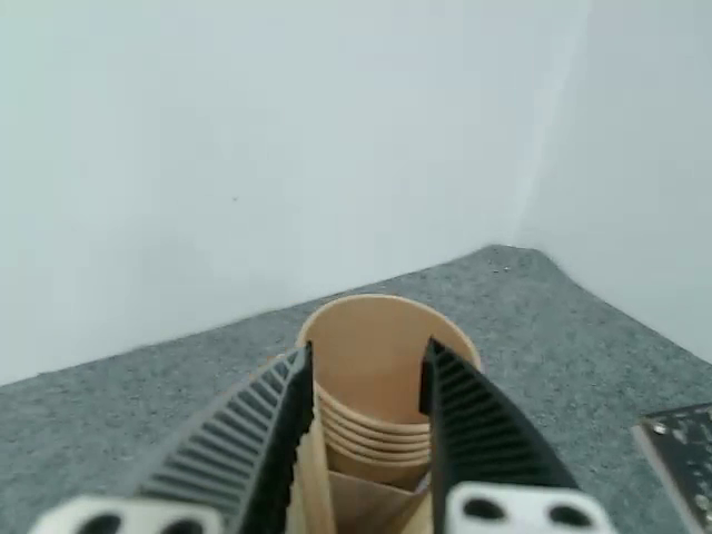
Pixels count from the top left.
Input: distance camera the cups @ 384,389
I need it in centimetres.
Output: The depth is 24.8 centimetres.
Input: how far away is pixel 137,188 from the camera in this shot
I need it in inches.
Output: Around 14.3 inches.
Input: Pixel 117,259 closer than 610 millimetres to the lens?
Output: yes
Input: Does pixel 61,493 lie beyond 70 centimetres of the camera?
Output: no
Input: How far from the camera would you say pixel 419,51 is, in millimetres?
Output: Maybe 434 millimetres.
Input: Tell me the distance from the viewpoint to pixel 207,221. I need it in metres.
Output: Its depth is about 0.409 metres.
